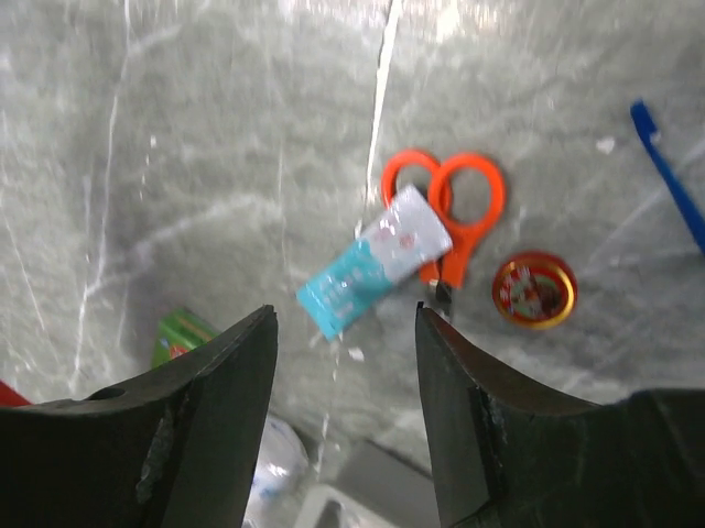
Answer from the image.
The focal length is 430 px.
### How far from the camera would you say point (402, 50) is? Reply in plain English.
The camera sees point (402, 50) at a depth of 133 mm.

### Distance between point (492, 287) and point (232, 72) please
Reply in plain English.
Taking depth into account, point (492, 287) and point (232, 72) are 121 mm apart.

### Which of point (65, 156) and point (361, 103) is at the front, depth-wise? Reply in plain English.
Between point (65, 156) and point (361, 103), the lens is nearest to point (361, 103).

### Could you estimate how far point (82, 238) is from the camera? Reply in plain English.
From the lens, point (82, 238) is about 235 mm away.

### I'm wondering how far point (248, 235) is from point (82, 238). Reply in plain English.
The vector from point (82, 238) to point (248, 235) has a length of 115 mm.

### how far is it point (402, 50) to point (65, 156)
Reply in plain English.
The distance of point (402, 50) from point (65, 156) is about 180 mm.

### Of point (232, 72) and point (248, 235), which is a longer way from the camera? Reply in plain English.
Depth comparison of point (232, 72) and point (248, 235): the farther is point (248, 235).

